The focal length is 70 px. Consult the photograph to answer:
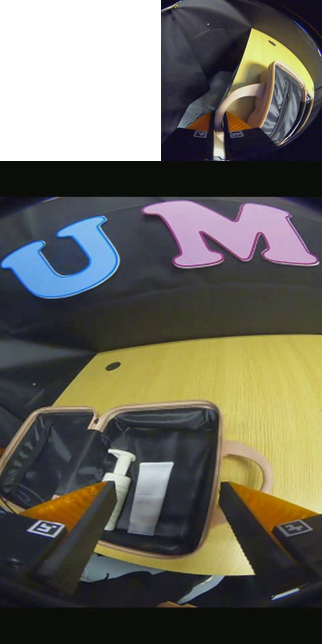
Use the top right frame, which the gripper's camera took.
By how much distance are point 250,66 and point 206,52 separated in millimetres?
278

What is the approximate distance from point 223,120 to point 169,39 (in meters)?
0.34

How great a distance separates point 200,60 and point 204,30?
0.19 meters

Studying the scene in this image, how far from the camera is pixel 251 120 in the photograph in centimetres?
13.6

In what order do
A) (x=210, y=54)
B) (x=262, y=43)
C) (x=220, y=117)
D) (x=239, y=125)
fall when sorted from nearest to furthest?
(x=239, y=125) < (x=220, y=117) < (x=262, y=43) < (x=210, y=54)

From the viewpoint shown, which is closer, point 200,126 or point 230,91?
point 200,126

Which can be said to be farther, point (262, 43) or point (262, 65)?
point (262, 43)

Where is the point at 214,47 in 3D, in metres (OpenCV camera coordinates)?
(-0.146, -0.226, 0.366)

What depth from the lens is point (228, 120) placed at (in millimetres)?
100

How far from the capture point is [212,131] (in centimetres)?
6.4

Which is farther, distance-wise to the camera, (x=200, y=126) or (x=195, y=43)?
(x=195, y=43)

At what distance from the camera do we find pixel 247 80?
0.646 ft

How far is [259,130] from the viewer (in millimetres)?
68

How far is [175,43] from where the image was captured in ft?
0.51

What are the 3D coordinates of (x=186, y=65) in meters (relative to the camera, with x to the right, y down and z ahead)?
(-0.245, -0.085, 0.257)

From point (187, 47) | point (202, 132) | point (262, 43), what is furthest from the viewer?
point (262, 43)

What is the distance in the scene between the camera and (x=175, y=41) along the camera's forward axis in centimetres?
14.8

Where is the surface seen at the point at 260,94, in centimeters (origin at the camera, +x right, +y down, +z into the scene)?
(4.2, 3.3, 14.6)

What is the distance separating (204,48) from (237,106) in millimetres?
356

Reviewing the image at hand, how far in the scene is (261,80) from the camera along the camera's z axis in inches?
7.90

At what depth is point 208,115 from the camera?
108 millimetres

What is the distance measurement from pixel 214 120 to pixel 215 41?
430 mm

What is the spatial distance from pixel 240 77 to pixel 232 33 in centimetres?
39.8
